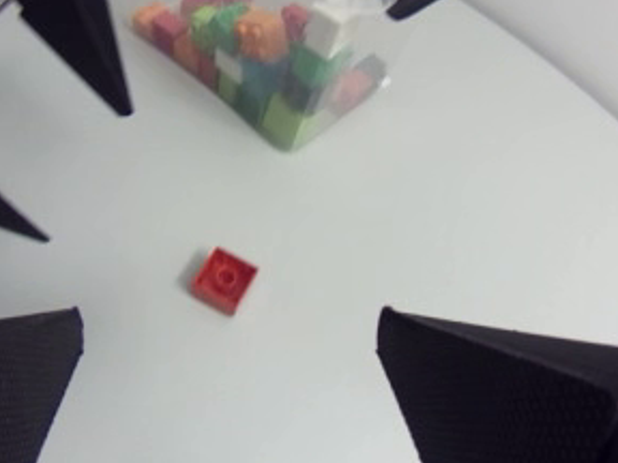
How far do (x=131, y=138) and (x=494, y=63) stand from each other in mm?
433

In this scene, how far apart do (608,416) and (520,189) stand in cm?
43.0

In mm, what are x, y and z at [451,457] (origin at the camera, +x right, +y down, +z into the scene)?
(29, 44, 86)

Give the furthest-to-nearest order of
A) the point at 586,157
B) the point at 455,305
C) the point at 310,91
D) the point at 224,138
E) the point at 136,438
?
the point at 586,157, the point at 224,138, the point at 455,305, the point at 310,91, the point at 136,438

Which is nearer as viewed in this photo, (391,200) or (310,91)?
(310,91)

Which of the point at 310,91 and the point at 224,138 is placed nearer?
the point at 310,91

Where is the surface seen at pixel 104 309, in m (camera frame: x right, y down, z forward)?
(-0.131, 0.053, 0.294)

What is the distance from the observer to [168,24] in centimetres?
38.7

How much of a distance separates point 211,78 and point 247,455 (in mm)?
300

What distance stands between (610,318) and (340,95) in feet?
1.057

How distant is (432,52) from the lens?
1.706ft

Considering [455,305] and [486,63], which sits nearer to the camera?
[455,305]

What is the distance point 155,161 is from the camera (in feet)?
1.183

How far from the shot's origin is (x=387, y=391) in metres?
0.314

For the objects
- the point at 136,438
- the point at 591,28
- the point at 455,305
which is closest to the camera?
the point at 136,438

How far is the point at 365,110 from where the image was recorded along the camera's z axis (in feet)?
1.450

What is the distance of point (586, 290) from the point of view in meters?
0.401

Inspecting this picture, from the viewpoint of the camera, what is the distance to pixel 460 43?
54.7cm

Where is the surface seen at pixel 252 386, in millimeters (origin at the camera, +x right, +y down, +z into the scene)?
(-33, 98, 295)

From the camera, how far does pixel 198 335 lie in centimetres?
30.3

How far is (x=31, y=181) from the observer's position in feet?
1.067

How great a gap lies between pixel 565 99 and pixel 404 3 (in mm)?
394

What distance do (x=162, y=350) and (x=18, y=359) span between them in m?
0.223
